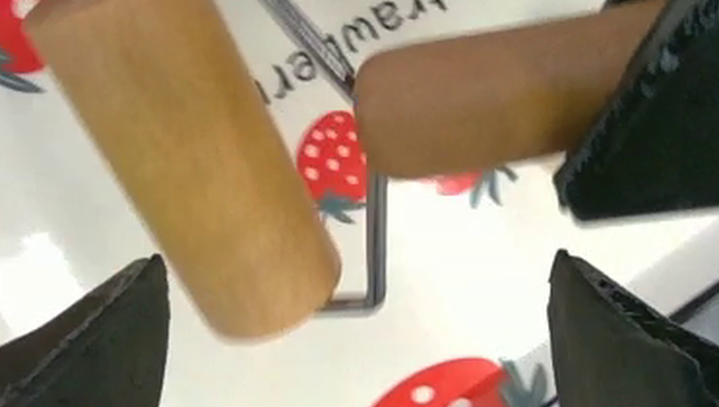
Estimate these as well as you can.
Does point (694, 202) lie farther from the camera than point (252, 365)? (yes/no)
no

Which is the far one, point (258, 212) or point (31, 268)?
point (31, 268)

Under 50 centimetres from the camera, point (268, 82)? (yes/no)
yes

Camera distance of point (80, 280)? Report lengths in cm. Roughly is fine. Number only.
30

